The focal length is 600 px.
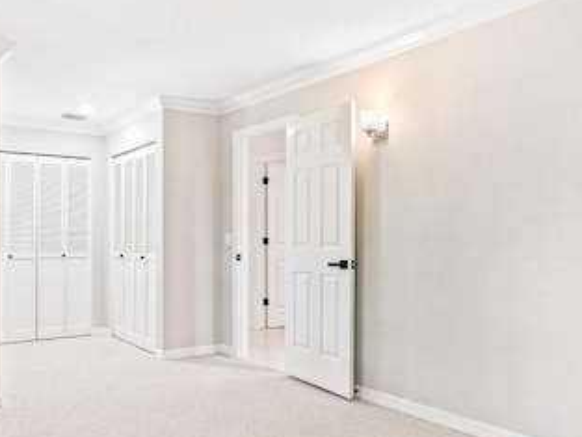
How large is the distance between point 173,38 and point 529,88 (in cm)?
213

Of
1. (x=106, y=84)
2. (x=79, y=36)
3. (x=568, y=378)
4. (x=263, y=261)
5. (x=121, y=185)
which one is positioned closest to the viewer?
(x=568, y=378)

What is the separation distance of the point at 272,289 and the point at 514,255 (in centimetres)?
452

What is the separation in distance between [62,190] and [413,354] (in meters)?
4.37

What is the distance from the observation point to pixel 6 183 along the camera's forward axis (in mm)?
6043

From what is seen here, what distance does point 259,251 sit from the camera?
744 cm

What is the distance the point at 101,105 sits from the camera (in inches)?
224

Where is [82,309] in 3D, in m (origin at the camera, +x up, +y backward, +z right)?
(-1.05, -6.56, -2.41)

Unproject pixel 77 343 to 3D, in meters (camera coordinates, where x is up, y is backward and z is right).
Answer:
(-1.34, -6.12, -2.31)

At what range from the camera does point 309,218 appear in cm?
462

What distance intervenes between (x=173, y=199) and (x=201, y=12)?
2.38 m

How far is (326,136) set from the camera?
14.6 feet

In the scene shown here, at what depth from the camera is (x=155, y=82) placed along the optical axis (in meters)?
4.97

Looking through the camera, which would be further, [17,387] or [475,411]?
[17,387]

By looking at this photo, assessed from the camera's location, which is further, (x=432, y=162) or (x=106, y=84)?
(x=106, y=84)

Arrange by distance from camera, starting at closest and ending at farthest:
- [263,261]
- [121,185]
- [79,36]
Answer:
[79,36]
[121,185]
[263,261]

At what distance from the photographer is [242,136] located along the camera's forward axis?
5.57 metres

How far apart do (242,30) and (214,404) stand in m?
2.47

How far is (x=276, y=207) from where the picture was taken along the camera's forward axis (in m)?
7.61

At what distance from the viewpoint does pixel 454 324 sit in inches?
145

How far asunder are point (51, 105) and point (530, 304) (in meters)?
4.51

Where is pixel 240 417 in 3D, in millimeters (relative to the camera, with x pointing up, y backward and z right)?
(-1261, -3720, -330)
